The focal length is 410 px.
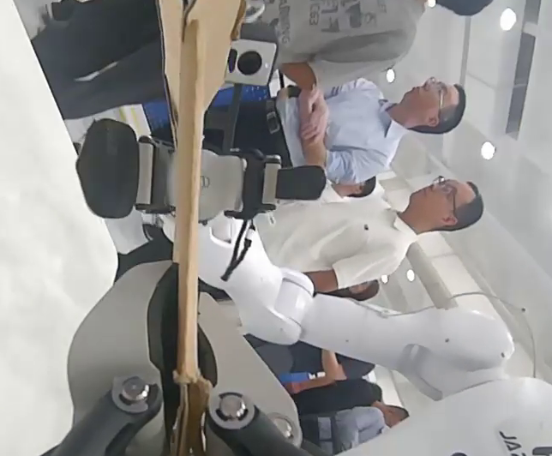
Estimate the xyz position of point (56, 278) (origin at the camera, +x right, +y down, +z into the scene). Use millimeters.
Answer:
(-288, 62, 499)

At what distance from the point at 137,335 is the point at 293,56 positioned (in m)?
1.41

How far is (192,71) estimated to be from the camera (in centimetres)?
11.3

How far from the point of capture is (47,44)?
4.824 ft

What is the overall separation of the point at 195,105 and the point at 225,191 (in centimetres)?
18.6

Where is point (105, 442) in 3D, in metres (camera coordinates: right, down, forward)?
(-0.031, 0.040, 0.067)

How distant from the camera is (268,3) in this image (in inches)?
53.20

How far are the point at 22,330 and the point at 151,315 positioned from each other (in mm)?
392

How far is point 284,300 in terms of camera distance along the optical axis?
601 mm

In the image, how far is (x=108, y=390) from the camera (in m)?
0.08

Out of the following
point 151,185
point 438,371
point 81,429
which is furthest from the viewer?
point 438,371

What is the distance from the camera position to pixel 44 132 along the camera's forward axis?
554 mm

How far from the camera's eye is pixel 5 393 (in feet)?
1.14

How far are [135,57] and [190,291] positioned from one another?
1.51m

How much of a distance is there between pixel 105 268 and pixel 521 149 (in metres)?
4.44

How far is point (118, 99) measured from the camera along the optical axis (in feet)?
4.85

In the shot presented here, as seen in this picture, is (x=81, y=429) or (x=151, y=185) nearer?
(x=81, y=429)

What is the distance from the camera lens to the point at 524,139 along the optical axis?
4.23m

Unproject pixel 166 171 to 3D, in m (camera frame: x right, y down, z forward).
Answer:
(-0.075, -0.040, 0.285)

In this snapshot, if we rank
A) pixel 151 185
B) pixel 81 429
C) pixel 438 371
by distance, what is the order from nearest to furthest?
pixel 81 429 → pixel 151 185 → pixel 438 371

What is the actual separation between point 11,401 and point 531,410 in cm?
54.8
